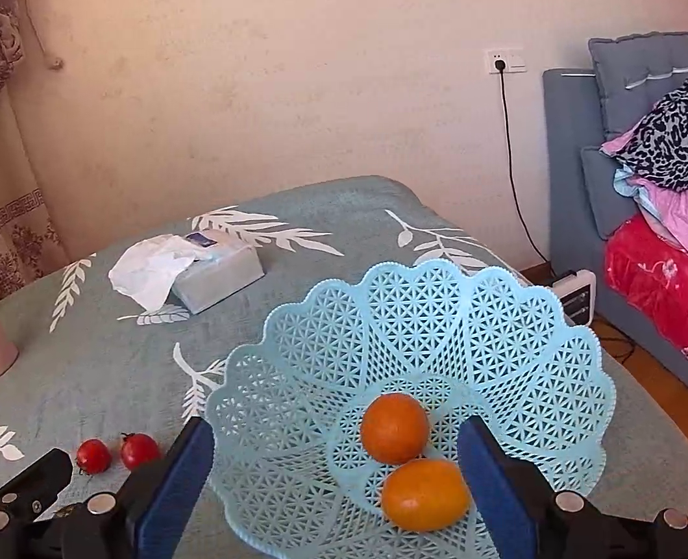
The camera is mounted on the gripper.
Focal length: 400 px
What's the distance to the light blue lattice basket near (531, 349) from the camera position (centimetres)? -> around 22.4 centimetres
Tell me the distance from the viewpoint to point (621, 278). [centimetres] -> around 112.2 centimetres
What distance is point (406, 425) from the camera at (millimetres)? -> around 193 millimetres
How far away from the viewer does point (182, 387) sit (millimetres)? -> around 303 millimetres
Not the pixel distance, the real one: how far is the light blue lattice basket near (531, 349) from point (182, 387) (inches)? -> around 10.5 inches
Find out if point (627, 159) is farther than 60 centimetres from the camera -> yep
